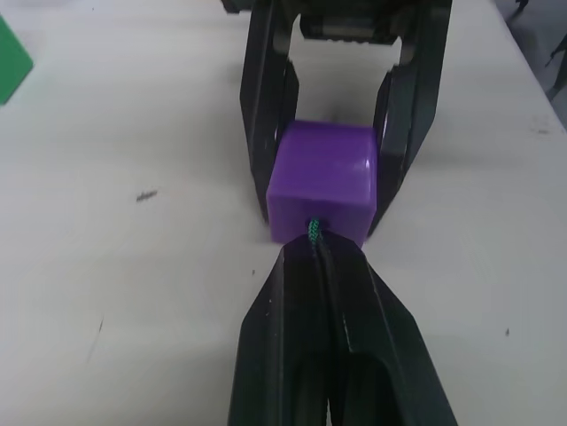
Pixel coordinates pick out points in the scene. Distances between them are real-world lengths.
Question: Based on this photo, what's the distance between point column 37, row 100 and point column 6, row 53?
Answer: They're about 2 centimeters apart.

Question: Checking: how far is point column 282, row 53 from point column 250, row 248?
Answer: Looks like 6 centimeters.

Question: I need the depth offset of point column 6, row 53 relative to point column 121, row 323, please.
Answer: It's 5 centimeters deeper.

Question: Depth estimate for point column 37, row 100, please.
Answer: Maybe 16 centimeters.

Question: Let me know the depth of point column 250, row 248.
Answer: About 11 centimeters.

